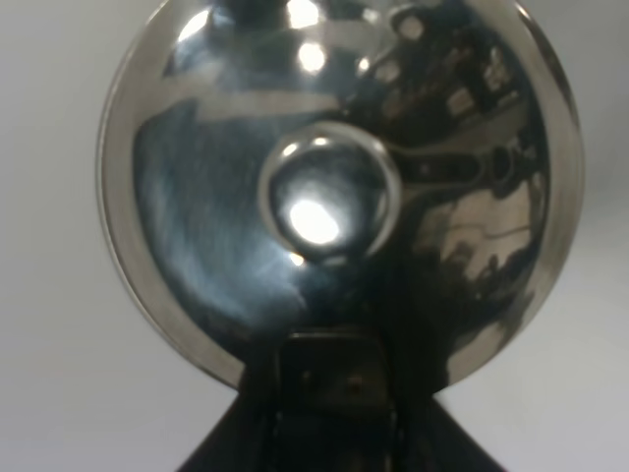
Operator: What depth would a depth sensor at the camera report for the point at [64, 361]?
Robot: roughly 0.289 m
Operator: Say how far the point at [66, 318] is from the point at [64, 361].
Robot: roughly 0.021 m
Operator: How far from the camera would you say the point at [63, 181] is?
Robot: roughly 0.282 m
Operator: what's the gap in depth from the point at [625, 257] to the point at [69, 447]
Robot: roughly 0.075 m
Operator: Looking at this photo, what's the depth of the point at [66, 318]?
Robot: roughly 0.287 m
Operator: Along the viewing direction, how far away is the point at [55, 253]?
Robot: roughly 0.285 m
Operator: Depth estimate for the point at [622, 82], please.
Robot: roughly 0.182 m
